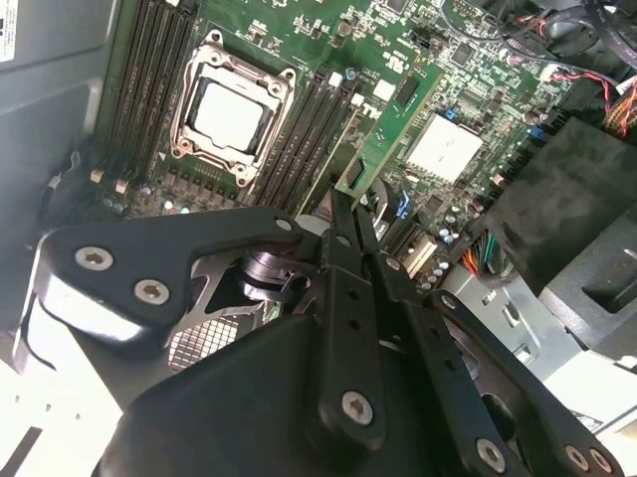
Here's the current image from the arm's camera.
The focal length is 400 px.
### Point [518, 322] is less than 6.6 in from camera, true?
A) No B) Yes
A

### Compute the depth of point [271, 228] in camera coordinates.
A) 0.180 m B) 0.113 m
B

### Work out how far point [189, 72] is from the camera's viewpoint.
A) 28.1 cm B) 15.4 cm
A

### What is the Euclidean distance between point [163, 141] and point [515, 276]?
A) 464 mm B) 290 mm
B

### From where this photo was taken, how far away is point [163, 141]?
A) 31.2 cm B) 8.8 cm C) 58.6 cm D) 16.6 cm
A

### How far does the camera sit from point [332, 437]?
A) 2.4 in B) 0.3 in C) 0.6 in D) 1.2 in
A

